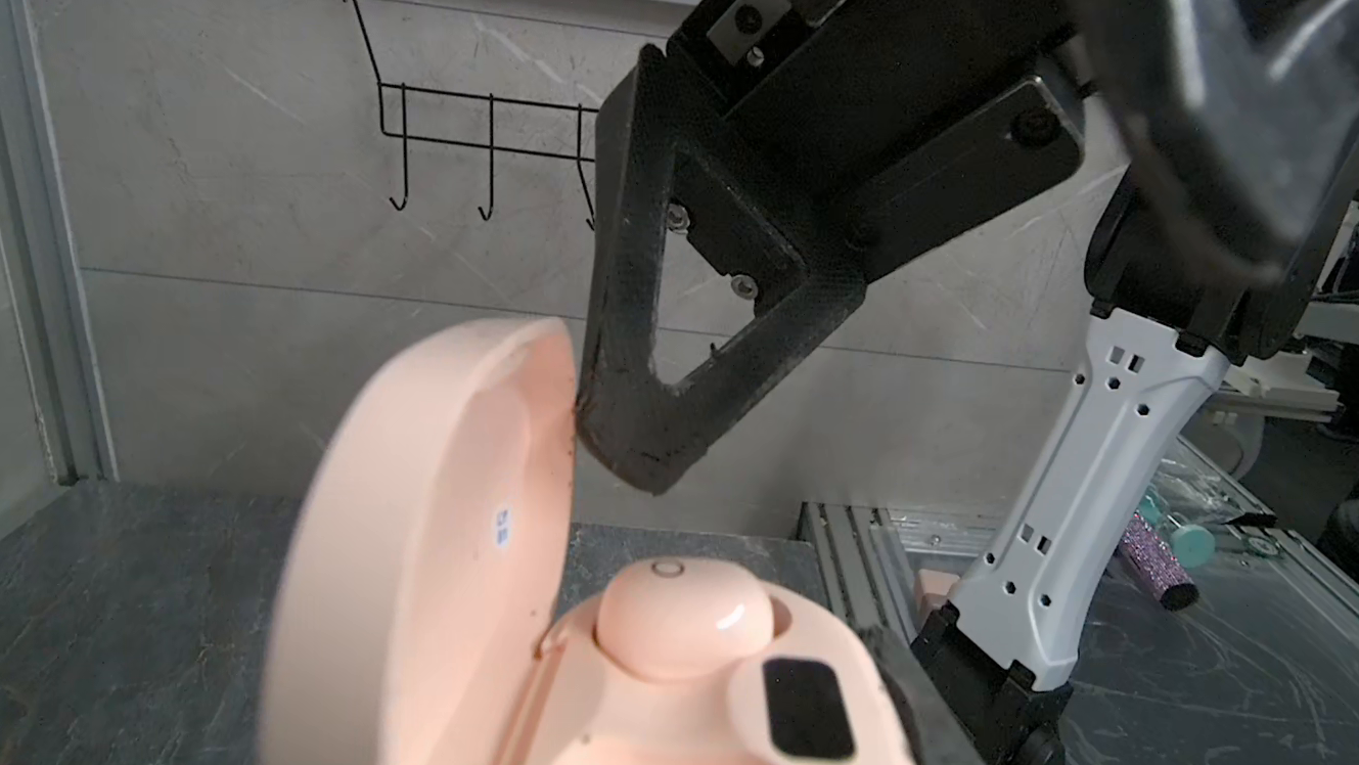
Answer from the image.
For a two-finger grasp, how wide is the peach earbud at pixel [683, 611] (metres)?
0.014 m

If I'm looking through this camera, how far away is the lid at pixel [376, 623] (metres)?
0.045 m

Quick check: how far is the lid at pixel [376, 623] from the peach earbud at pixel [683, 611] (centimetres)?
4.3 cm

